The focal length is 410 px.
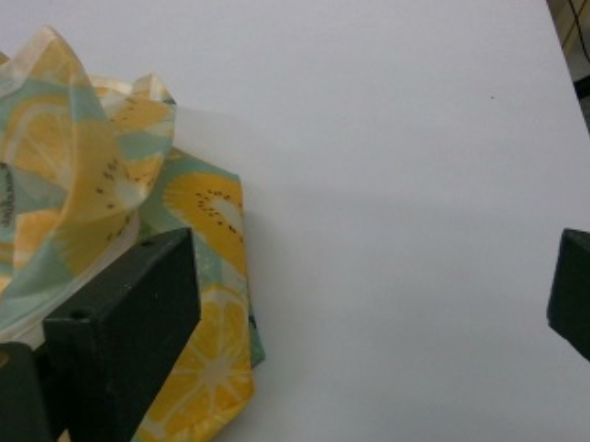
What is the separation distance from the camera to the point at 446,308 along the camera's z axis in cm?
17.0

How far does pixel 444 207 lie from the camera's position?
0.201m

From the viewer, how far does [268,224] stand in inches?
7.88

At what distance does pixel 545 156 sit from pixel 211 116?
0.637ft

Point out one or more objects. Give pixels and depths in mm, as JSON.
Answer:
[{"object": "cloth", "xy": [48, 164], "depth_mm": 135}]

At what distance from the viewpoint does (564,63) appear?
0.273m

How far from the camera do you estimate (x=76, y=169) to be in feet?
0.340

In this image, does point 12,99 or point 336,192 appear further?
point 336,192

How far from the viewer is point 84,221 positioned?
0.338 feet

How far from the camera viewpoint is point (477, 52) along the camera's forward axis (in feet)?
0.934

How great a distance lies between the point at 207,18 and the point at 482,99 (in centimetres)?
21.5

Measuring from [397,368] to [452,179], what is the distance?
0.106m

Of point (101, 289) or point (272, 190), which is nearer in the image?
point (101, 289)

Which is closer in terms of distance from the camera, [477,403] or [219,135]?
[477,403]

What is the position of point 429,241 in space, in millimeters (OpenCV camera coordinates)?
(64, 10, 190)

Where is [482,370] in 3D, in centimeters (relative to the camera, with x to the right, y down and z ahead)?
(7.3, 5.9, 15.4)

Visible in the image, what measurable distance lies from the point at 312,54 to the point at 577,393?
250 mm

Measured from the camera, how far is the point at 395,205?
8.00 inches
